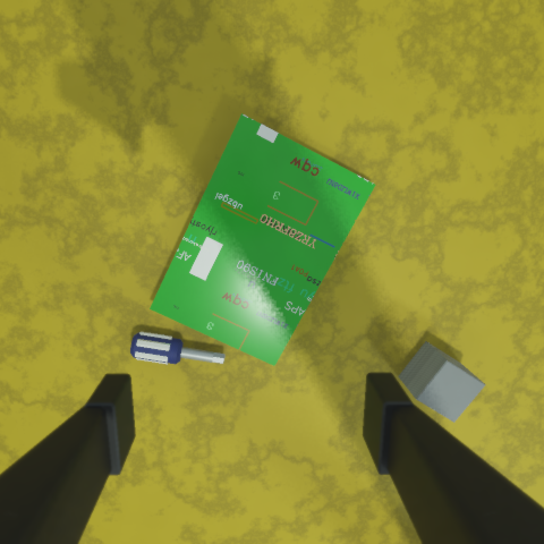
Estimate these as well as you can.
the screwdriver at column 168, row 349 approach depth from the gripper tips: 0.222m.
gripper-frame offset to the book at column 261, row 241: Right by 0.011m, up by 0.006m and forward by 0.233m.
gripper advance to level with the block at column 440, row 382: 0.209m.
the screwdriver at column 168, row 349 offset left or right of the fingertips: Left by 0.066m.
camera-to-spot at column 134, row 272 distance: 0.367m.
